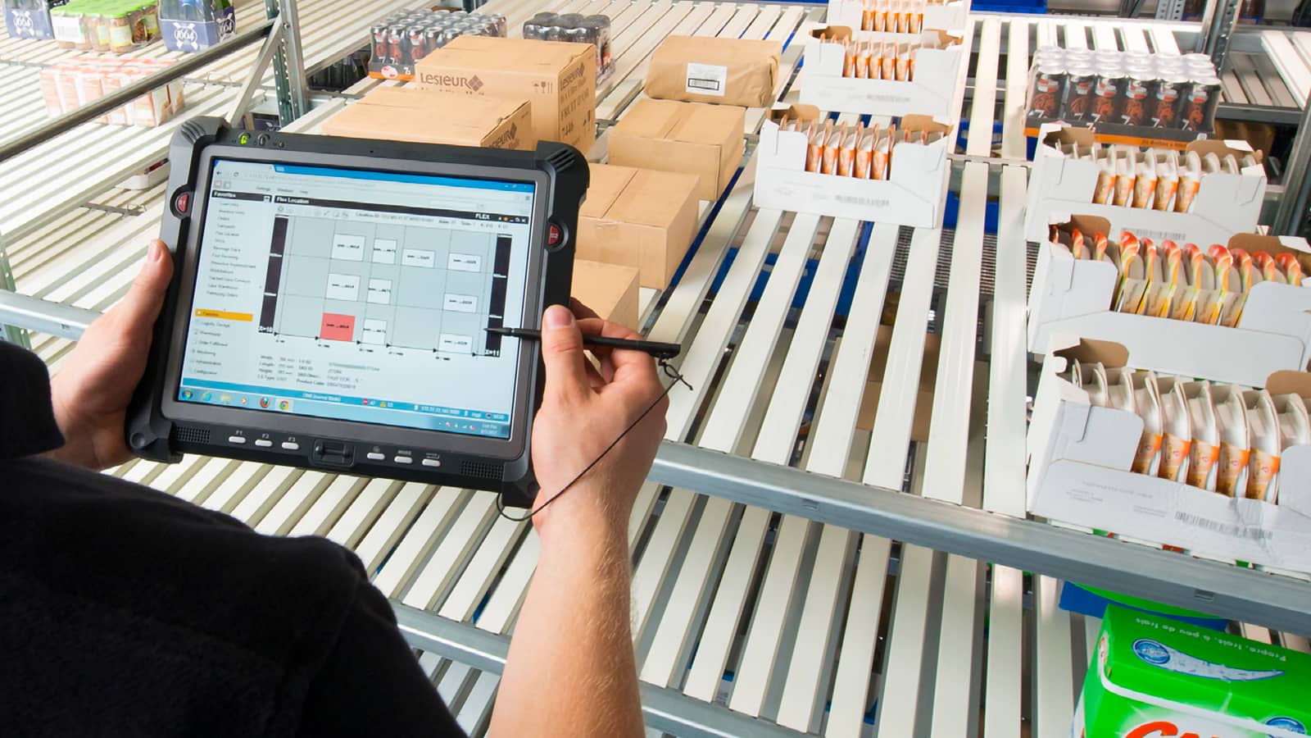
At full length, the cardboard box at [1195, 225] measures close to 35 centimeters.
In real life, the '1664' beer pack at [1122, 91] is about 36 centimeters long.
